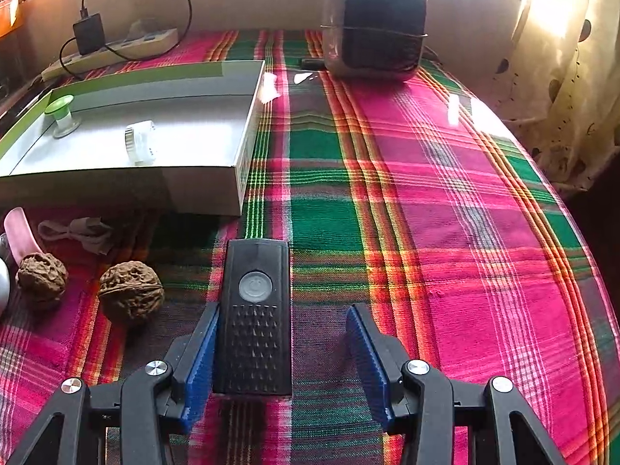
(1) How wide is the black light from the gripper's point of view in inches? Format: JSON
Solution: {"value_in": 1.0}
